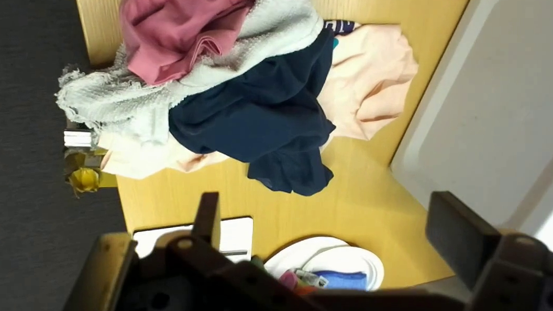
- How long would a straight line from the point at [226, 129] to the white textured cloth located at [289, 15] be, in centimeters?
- My estimate is 15.0 cm.
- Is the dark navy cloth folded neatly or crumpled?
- crumpled
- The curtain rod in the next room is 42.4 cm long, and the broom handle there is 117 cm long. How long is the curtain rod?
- 42.4 cm
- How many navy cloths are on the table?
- one
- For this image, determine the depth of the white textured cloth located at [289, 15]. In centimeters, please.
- Somewhere near 44.4 cm.
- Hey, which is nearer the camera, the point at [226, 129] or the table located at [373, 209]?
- The nearer one is the point at [226, 129].
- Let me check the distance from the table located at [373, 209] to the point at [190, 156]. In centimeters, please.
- roughly 37.4 cm
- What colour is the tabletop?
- yellowish wood
